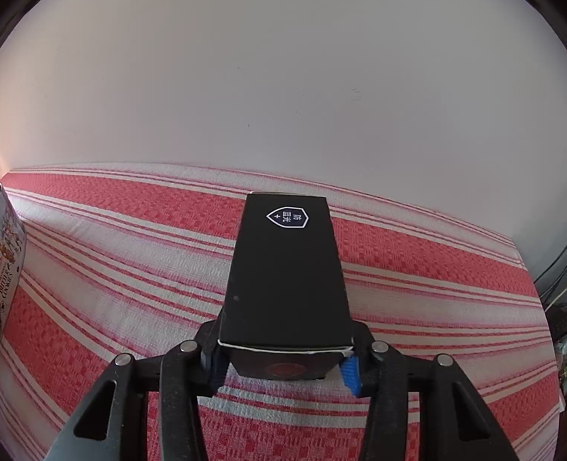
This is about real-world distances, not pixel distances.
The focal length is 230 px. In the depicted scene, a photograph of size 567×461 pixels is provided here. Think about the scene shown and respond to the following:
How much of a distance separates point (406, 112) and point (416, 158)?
5.0 cm

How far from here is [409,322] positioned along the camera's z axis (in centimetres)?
12.5

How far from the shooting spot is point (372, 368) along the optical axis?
70 millimetres

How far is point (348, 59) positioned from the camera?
145mm

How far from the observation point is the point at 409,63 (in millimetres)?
135

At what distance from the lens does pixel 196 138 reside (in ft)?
0.688

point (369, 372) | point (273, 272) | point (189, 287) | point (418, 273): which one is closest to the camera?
point (369, 372)

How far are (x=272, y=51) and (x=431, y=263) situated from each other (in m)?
0.221

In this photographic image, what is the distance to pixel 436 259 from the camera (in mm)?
171

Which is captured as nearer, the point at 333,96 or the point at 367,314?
the point at 367,314

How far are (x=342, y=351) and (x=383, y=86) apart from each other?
0.198m

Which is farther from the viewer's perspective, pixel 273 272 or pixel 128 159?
pixel 128 159

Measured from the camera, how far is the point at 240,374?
9.3 centimetres

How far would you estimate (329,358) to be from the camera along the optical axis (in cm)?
7.6

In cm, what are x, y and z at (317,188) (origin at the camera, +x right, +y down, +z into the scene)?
(3.3, -4.1, 22.0)

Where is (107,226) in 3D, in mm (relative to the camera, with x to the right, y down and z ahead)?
(-146, -6, 150)

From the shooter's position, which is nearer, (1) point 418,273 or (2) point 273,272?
(2) point 273,272

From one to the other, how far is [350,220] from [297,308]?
0.418 ft

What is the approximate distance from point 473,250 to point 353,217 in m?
0.152

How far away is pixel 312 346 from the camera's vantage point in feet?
0.233

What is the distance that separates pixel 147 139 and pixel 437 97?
11.68 inches

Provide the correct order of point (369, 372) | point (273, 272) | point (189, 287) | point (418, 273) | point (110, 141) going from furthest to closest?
1. point (110, 141)
2. point (418, 273)
3. point (189, 287)
4. point (273, 272)
5. point (369, 372)

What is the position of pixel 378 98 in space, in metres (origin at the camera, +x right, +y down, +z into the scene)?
(0.083, -0.116, 0.165)
